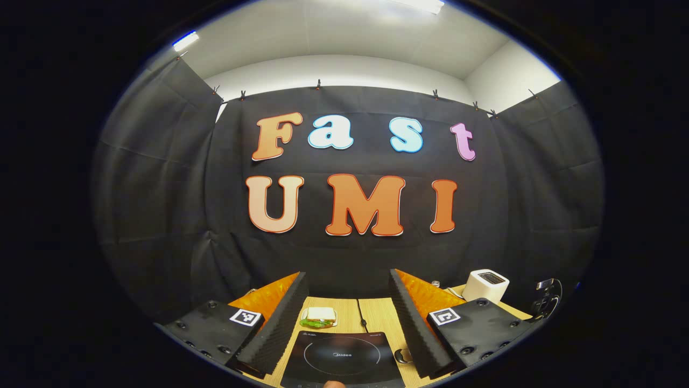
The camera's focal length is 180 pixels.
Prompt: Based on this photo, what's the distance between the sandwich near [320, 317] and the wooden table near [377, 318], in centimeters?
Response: It's about 23.1 centimeters.

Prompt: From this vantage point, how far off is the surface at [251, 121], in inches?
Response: 33.8 inches, roughly.

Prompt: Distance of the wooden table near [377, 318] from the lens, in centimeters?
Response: The wooden table near [377, 318] sits about 51.6 centimeters away.

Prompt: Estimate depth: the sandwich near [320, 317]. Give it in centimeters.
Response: The camera is 47.8 centimeters from the sandwich near [320, 317].

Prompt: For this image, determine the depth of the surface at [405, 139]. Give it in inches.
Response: Maybe 30.9 inches.

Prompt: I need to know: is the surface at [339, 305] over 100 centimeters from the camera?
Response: No.

